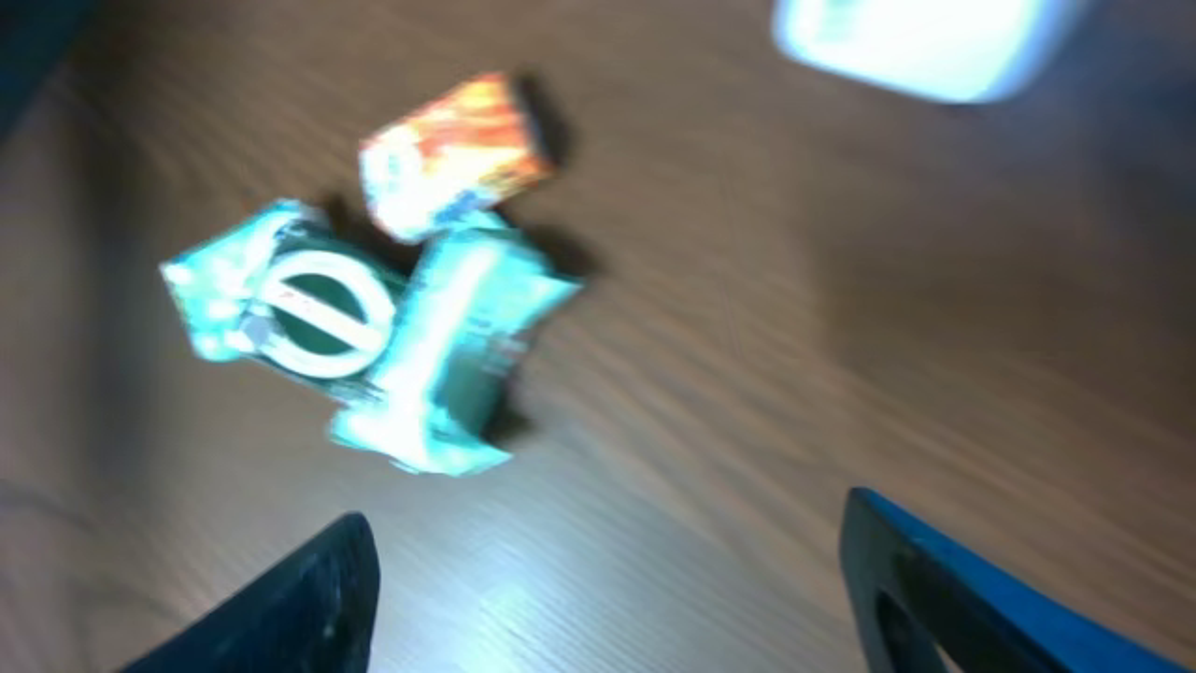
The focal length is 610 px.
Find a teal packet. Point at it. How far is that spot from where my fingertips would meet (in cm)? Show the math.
Where the fingertips would meet: at (591, 556), depth: about 9.5 cm
Teal packet: at (483, 290), depth: about 25.0 cm
Ahead = object depth - fingertip depth = 25.0 - 9.5 = 15.5 cm
Right of the fingertips: about -4.5 cm
Down from the fingertips: about -5.3 cm
Distance = sqrt(ahead^2 + right^2 + down^2) = sqrt(15.5^2 + (-4.5)^2 + (-5.3)^2) = 17.0 cm
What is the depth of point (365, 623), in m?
0.090
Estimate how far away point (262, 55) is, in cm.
33.6
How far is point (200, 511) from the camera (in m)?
0.311
